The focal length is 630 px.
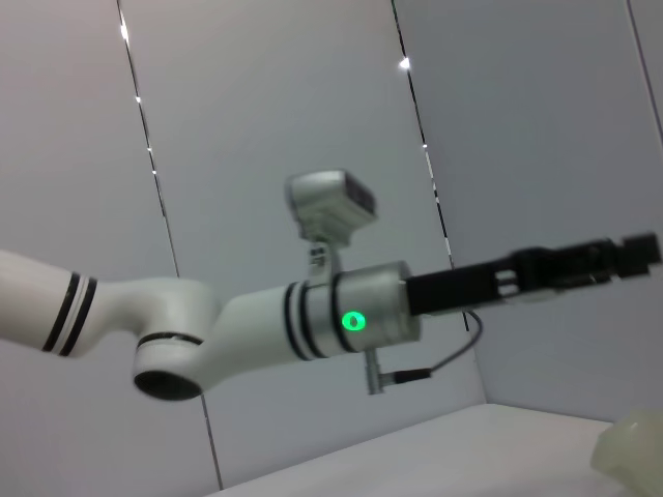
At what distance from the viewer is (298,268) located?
875mm

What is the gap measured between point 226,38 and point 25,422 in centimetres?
55.8

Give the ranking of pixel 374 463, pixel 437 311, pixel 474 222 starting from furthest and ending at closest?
1. pixel 474 222
2. pixel 374 463
3. pixel 437 311

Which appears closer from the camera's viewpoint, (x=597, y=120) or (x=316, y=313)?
(x=316, y=313)

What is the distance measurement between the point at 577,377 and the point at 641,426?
0.758 feet

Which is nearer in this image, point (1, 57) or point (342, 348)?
point (342, 348)

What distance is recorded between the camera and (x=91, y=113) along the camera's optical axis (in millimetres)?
805

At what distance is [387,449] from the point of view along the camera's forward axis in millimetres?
807

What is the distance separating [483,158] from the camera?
85.0 cm

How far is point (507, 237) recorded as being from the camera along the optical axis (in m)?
0.83

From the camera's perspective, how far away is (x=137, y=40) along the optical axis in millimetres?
839

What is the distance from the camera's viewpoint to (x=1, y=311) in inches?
17.77

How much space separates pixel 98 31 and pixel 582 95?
602mm

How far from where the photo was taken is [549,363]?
0.80m

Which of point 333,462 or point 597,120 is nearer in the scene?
point 597,120

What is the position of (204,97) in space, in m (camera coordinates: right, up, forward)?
(-0.183, 0.208, 0.859)

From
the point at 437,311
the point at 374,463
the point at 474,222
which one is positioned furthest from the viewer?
the point at 474,222

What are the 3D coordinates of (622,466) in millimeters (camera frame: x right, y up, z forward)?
(216, -166, 484)

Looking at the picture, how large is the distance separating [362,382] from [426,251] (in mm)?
220

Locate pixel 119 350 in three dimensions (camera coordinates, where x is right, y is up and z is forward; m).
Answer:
(-0.272, -0.125, 0.785)

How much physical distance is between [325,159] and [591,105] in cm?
37.5

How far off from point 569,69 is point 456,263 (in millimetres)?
351

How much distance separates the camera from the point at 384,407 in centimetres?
89.4
